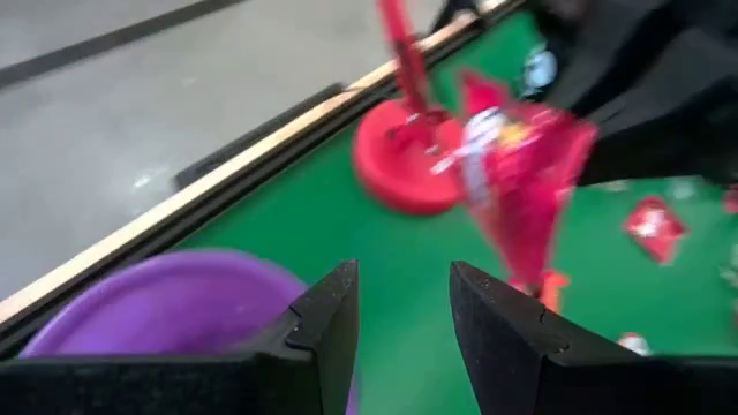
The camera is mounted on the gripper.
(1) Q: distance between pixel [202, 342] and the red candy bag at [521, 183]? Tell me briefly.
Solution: About 27.2 centimetres apart.
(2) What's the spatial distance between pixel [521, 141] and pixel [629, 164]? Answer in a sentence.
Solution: The distance is about 5.4 centimetres.
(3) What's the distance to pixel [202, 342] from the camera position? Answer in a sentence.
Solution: It's about 29.2 centimetres away.
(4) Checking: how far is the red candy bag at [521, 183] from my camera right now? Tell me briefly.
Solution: Estimated at 12.7 centimetres.
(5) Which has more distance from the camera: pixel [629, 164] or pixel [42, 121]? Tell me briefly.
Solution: Pixel [42, 121].
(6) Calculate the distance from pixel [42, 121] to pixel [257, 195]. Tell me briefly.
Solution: Close to 125.5 centimetres.
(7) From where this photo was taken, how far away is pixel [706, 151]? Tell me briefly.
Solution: About 13.3 centimetres from the camera.
